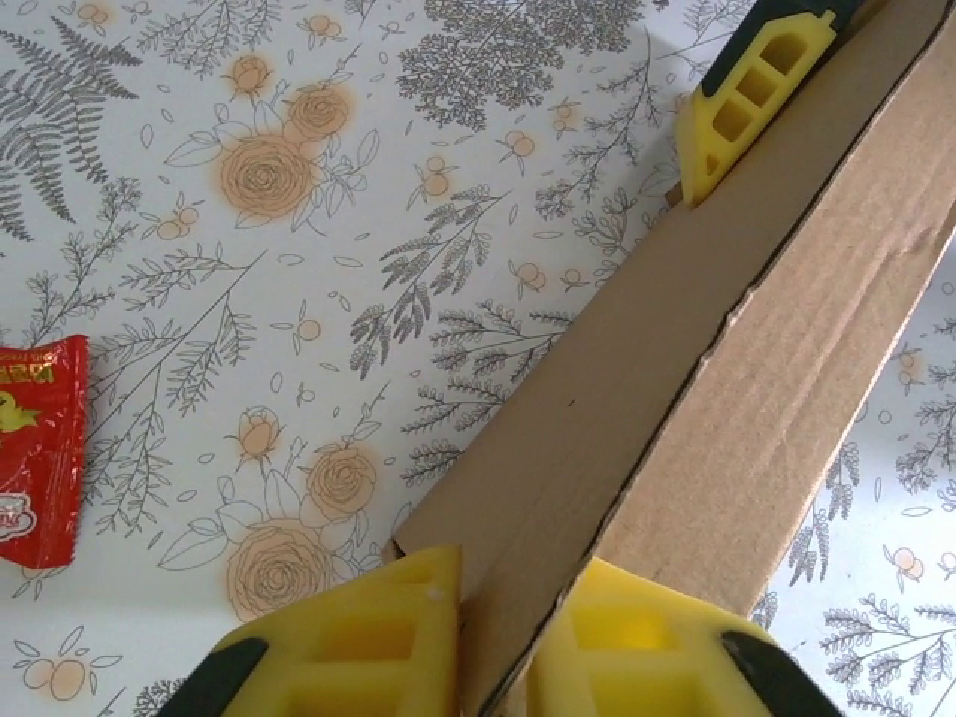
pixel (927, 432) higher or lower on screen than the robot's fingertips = higher
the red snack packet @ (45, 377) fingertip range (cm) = 21.1
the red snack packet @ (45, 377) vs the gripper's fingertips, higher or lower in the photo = higher
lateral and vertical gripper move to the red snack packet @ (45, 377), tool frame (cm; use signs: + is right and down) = [-16.8, 3.0]
